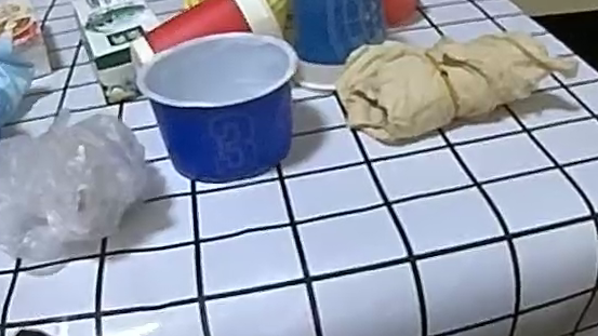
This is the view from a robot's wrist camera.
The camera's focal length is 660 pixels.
**Question:** Along whichever side is longest, how long is the beige crumpled wad @ (443, 82) (inches)? No need to be exact. Don't use digits.
**Answer:** five inches

**Question:** Width of the beige crumpled wad @ (443, 82) please. [inches] No need to be exact. Don't use digits.
**Answer:** two inches

